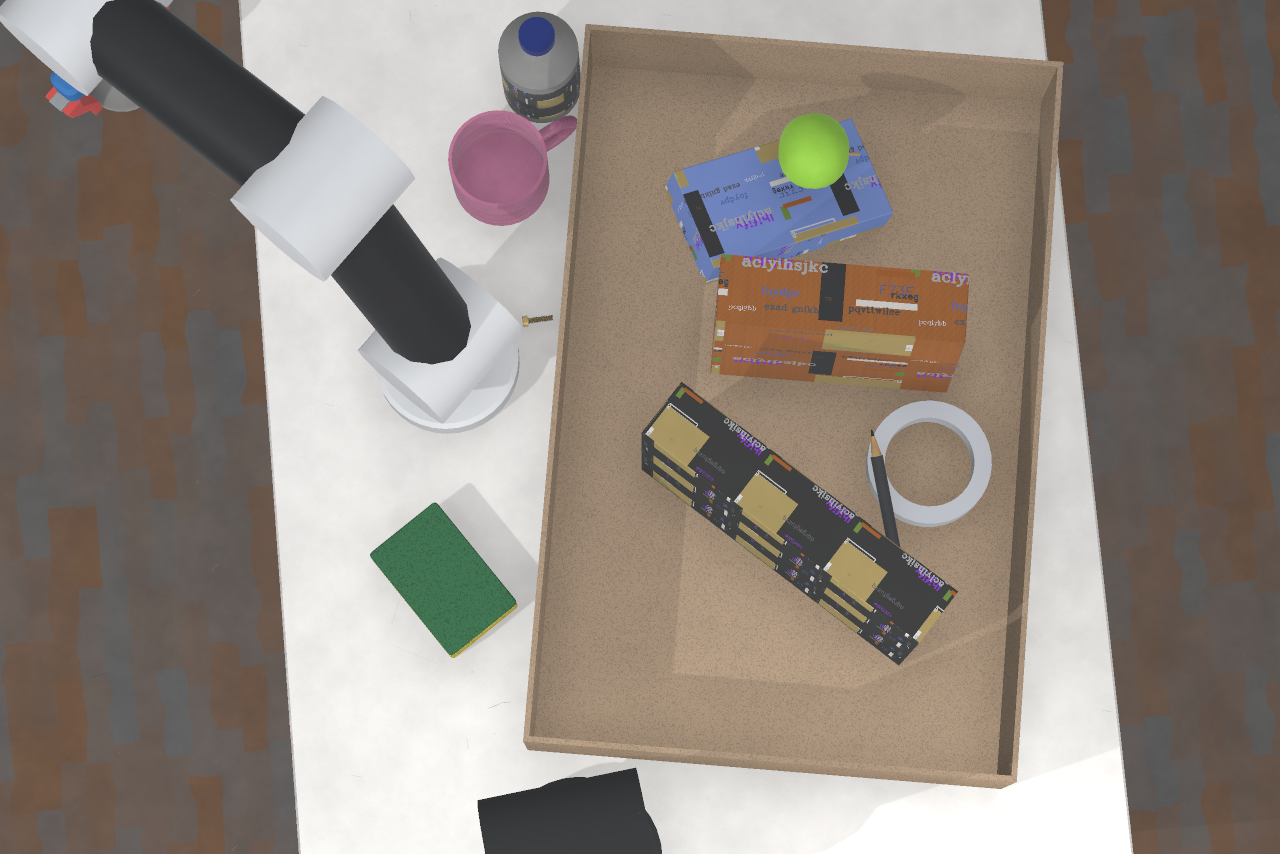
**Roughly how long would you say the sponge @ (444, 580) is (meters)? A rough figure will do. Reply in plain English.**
Tip to tip, the sponge @ (444, 580) measures about 0.1 m.

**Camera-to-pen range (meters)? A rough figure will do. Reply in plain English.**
The pen appears at a camera distance of 2.9 m.

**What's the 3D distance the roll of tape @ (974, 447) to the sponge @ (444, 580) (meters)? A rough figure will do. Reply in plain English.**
Straight-line distance, the roll of tape @ (974, 447) to the sponge @ (444, 580): 0.5 m.

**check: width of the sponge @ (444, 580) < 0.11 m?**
yes

